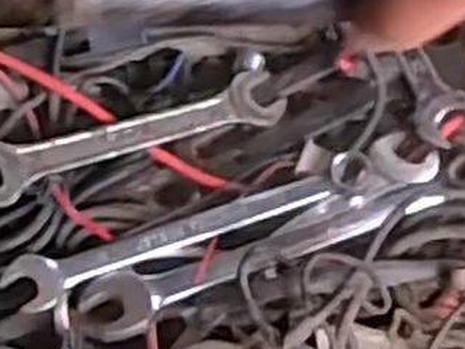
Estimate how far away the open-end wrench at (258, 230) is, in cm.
42.8
